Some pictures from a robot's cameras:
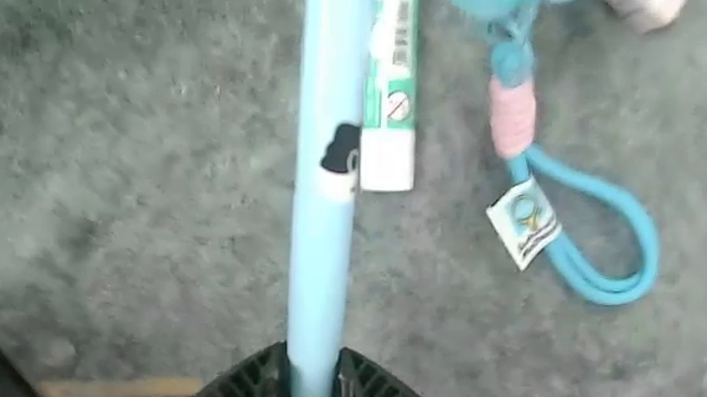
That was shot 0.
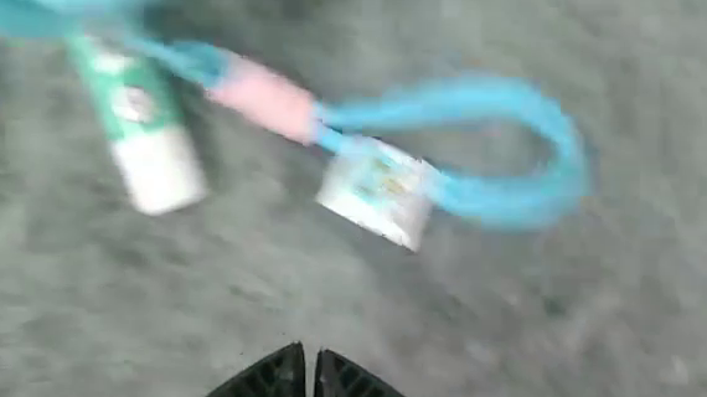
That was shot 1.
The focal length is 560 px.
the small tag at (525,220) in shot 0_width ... 24 millimeters
